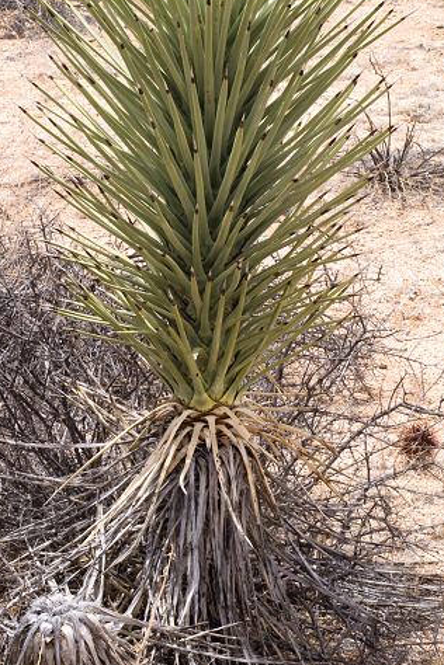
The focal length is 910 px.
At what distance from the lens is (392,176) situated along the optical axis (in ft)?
18.9

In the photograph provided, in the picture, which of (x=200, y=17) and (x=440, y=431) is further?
(x=440, y=431)

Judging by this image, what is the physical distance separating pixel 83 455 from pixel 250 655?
2.82ft

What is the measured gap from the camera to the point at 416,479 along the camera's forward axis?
3563 mm

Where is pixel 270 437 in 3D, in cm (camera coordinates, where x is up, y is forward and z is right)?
(-26, 228, 12)

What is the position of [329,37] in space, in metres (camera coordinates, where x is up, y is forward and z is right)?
(0.68, 2.08, 0.25)

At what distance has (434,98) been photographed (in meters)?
6.87

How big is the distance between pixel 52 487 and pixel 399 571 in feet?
3.48

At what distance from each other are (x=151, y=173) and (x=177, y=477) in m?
0.77

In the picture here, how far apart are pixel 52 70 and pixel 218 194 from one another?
245 inches

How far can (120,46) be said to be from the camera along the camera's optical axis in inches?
74.1

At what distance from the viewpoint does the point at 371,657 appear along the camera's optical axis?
2.55 metres

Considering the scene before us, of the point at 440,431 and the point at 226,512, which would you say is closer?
the point at 226,512

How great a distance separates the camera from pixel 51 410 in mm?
3043

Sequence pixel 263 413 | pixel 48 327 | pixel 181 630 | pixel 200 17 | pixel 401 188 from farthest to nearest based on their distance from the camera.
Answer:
1. pixel 401 188
2. pixel 48 327
3. pixel 263 413
4. pixel 181 630
5. pixel 200 17

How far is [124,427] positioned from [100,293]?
1.30 meters

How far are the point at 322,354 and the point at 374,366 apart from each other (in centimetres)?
30

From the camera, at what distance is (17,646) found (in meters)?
2.12

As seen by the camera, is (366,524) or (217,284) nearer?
(217,284)

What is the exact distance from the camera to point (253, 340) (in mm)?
2171

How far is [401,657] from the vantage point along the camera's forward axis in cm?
254

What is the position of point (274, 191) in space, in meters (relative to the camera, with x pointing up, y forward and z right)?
(0.32, 2.03, 0.12)

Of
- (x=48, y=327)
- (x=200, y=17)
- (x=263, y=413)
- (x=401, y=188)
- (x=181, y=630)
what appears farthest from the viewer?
(x=401, y=188)
